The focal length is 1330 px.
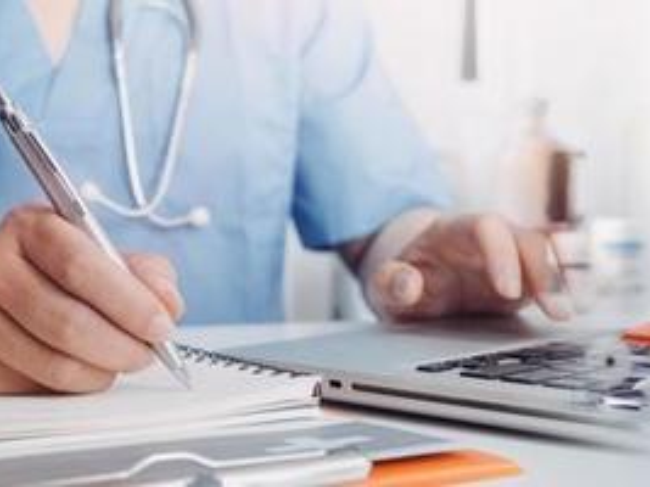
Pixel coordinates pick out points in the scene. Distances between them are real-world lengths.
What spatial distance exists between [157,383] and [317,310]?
469 millimetres

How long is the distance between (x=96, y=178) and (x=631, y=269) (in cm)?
38

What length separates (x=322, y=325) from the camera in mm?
912

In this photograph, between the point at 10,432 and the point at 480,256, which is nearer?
the point at 10,432

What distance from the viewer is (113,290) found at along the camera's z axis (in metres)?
0.53

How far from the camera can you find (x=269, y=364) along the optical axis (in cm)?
64

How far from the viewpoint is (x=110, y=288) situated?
0.53m

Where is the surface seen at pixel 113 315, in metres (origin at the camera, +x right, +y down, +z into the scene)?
(-0.08, 0.03, 0.53)

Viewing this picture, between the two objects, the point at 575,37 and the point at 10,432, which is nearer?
the point at 10,432

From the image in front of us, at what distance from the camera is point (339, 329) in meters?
0.83

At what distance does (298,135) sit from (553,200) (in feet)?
0.69

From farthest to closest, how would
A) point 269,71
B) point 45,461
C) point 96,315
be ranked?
point 269,71 > point 96,315 > point 45,461

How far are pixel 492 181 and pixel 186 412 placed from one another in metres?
0.58

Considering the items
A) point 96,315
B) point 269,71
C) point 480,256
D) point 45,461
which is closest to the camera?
point 45,461

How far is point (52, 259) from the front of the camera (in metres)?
0.54

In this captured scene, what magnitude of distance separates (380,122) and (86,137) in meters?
0.28

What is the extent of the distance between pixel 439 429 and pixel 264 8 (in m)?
0.54

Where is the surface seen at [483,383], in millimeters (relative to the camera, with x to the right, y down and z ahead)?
(65, 58, 549)

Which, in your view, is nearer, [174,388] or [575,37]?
[174,388]

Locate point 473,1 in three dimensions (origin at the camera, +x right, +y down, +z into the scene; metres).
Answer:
(0.11, -0.17, 0.95)

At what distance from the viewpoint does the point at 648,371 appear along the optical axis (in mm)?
601

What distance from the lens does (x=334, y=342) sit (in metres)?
0.74

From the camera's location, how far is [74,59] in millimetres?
877
